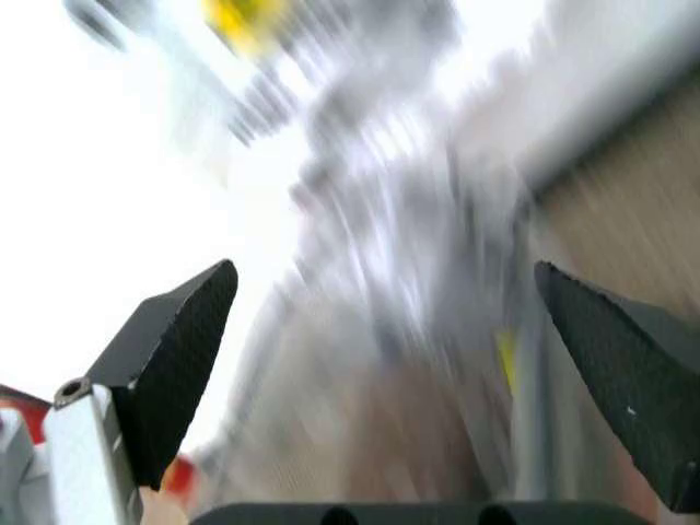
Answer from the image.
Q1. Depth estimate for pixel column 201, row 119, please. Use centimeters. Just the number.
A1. 33.8

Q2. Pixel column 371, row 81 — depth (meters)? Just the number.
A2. 0.295

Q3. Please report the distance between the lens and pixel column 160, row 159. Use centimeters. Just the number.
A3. 39.8

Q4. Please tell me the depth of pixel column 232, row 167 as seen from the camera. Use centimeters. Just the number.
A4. 36.6

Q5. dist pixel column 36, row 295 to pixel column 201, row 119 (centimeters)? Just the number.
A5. 42.4

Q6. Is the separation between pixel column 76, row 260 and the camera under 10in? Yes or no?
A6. no

